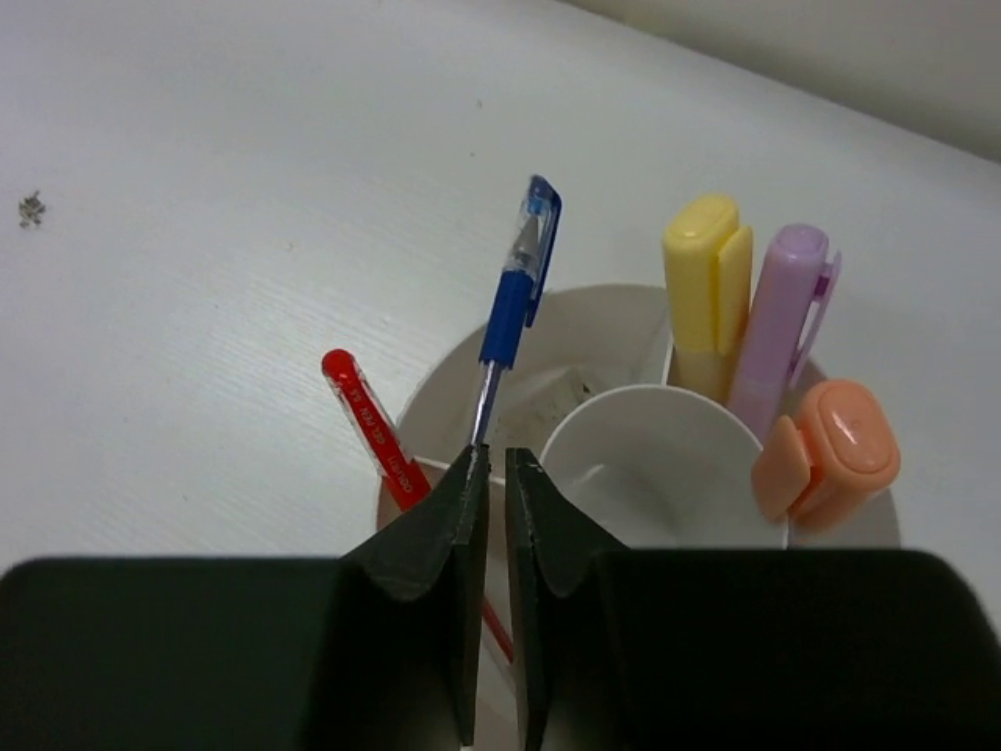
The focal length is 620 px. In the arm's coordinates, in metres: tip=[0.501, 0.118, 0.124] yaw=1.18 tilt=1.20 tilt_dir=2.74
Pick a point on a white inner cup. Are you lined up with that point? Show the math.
White inner cup: at (673, 462)
Spot straight below the gripper: (494, 517)
Error right in the image ≈ 0.053 m
Error up in the image ≈ 0.006 m
Image right, in the arm's axes = (cos(yaw), sin(yaw)) = (cos(1.18), sin(1.18)) = (0.381, 0.925)
Image up, in the arm's axes = (-sin(yaw), cos(yaw)) = (-0.925, 0.381)
Move = error right · image right + error up · image up = 0.053 · (0.381, 0.925) + 0.006 · (-0.925, 0.381) = (0.015, 0.051) m
New position = tip + move = (0.501, 0.118) + (0.015, 0.051) = (0.516, 0.169) m
Length of the move = √(0.015² + 0.051²) = 0.053 m
Lined up (within 0.02 m)? 0.053 ≥ 0.02, so no
